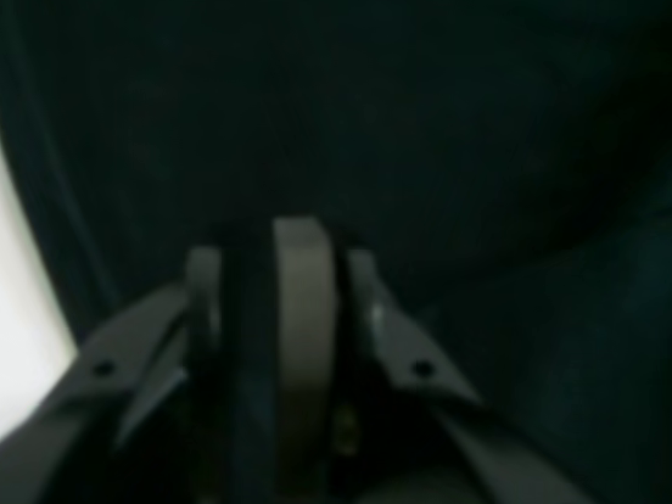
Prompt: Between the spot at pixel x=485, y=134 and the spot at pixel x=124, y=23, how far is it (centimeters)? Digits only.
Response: 12.2

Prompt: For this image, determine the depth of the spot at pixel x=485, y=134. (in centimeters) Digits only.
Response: 19.6

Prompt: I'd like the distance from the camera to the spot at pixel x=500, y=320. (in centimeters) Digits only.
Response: 18.5

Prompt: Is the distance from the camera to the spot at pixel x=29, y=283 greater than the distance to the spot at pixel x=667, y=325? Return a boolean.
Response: True

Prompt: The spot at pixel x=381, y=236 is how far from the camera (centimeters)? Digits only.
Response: 19.3

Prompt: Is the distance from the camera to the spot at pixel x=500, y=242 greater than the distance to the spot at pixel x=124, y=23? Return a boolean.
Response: False

